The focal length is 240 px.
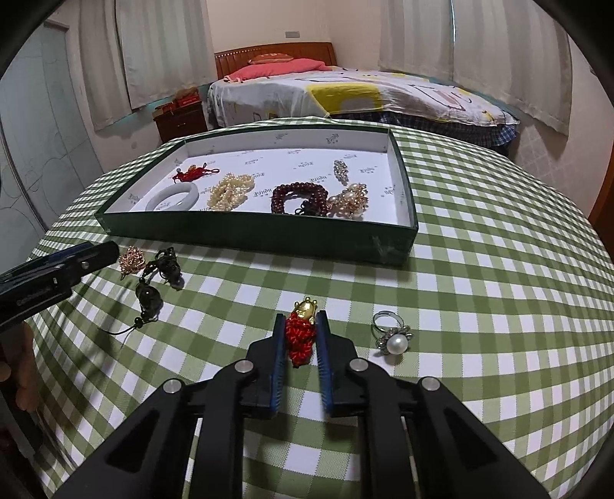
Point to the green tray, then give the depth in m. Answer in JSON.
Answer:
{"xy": [268, 234], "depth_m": 0.155}

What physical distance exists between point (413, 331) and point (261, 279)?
3.98 inches

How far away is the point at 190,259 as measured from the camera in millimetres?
175

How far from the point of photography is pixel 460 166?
10.13 inches

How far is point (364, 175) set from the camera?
0.234m

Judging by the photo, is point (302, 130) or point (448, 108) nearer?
point (302, 130)

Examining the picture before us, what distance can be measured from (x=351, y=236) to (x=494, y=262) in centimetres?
12.8

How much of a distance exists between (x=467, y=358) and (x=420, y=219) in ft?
0.404

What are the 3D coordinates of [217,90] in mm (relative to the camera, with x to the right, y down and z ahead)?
(-666, -1407, 1454)

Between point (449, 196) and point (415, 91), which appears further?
point (415, 91)

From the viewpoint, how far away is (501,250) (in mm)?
150

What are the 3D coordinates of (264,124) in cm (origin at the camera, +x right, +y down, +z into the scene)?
(-7.5, -29.6, 43.4)

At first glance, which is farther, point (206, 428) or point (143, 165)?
point (143, 165)

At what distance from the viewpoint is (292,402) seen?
3.99 inches

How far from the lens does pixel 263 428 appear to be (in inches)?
3.64

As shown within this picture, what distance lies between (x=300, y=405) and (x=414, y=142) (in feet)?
1.212

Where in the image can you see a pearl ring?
(393, 337)

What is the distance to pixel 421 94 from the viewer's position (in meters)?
0.605

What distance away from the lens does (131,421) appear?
0.137 feet
